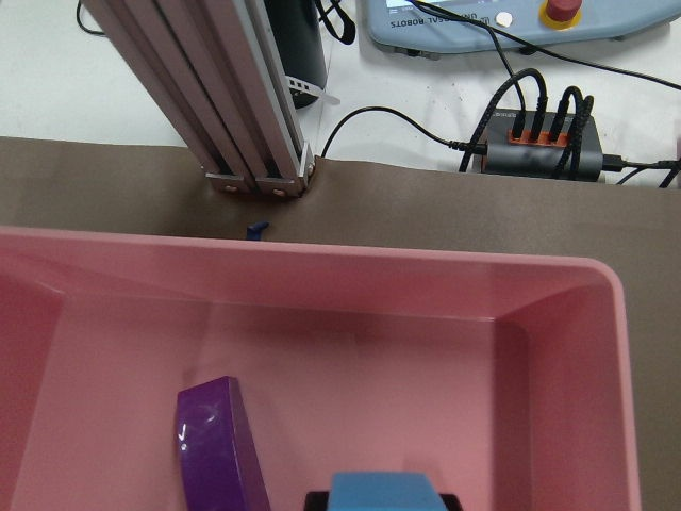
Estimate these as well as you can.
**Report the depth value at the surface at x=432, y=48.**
46.8 cm

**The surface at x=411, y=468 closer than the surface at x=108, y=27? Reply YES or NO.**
NO

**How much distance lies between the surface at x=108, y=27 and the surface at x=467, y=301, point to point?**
21.5 cm

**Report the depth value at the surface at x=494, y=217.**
32.3 cm

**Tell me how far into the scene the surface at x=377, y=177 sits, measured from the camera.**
33.8 cm

